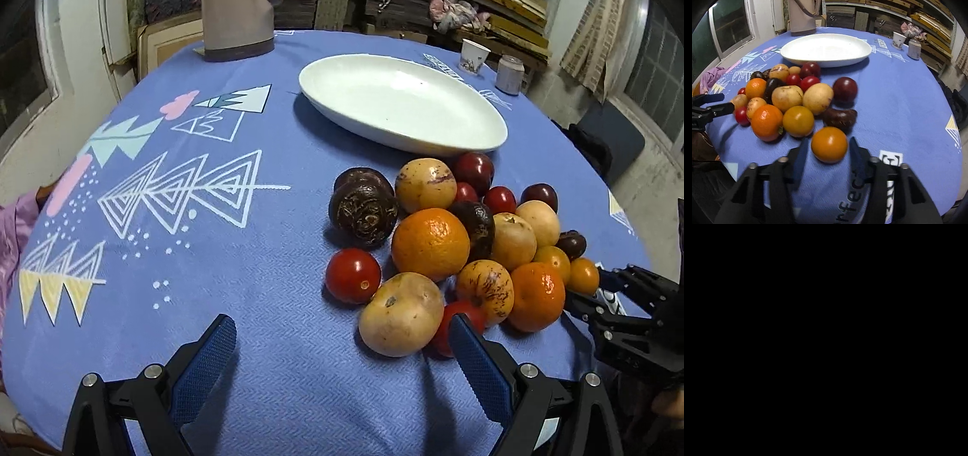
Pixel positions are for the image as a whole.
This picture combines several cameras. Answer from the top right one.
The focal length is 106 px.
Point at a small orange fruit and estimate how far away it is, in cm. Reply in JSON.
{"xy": [829, 145], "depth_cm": 9.4}
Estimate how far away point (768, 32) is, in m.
1.025
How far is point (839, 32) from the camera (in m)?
0.489
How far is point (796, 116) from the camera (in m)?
0.110
